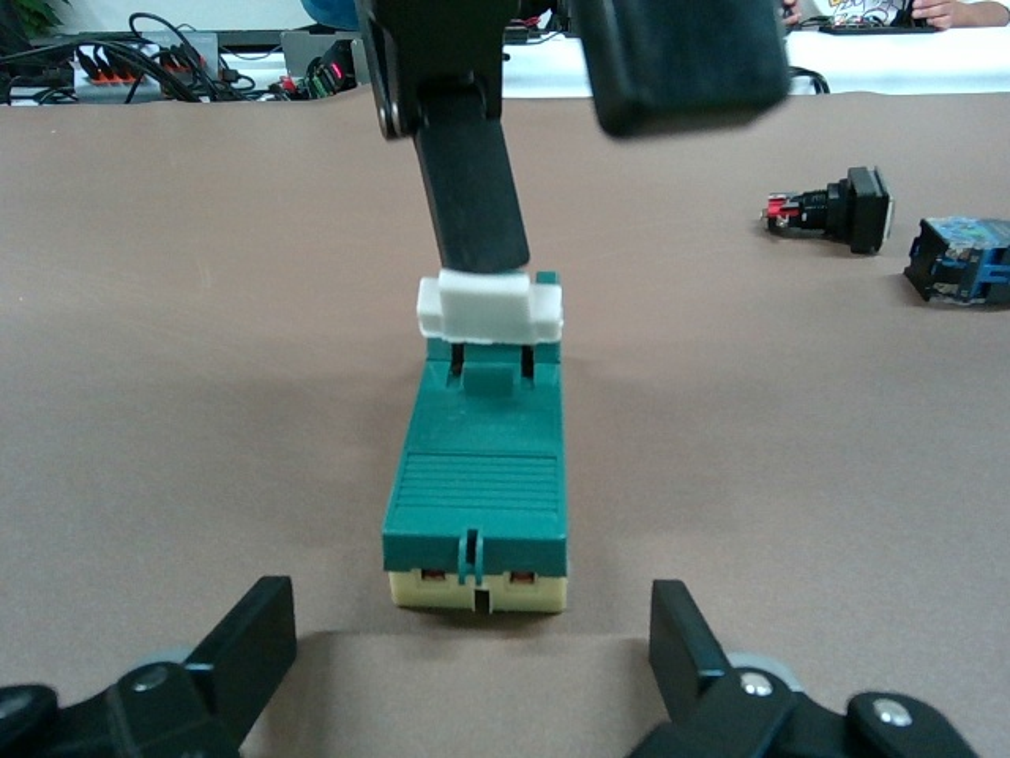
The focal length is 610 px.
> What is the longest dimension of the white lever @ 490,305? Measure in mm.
about 43mm
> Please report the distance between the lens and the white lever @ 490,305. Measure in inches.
about 6.7in
